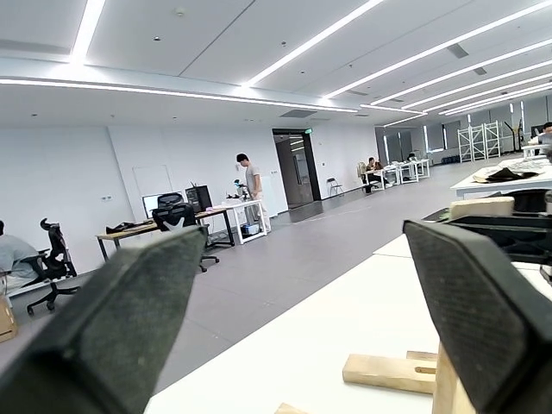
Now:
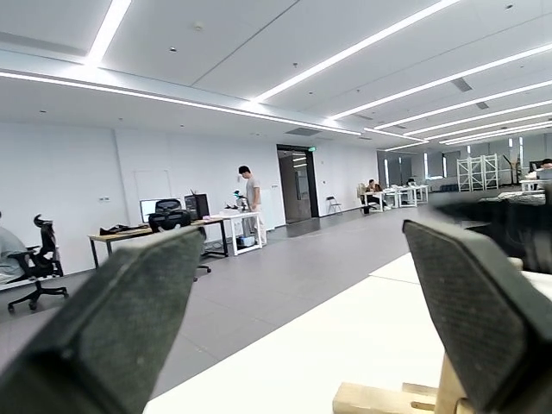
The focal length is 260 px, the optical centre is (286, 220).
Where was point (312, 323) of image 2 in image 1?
[319, 302]
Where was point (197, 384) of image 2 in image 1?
[215, 366]
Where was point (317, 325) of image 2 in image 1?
[324, 305]
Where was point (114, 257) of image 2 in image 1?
on the gripper
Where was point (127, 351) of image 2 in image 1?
on the gripper
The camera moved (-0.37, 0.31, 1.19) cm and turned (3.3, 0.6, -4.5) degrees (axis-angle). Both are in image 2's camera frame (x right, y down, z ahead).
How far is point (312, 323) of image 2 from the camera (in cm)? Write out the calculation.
Same point in image 1: (319, 302)
Lens distortion: small
Corrected for the turn = (319, 302) rotated by (-3.3, -0.6, 4.5) degrees = (310, 321)
Parallax in x = 310 - 312 = -2 px, too small to triangulate
Depth: about 55.1 cm
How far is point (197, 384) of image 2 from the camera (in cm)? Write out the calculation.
Same point in image 1: (215, 366)
Lens distortion: small
Corrected for the turn = (215, 366) rotated by (-3.3, -0.6, 4.5) degrees = (197, 380)
Parallax in y = 380 - 384 = -4 px, too small to triangulate
Depth: about 39.4 cm
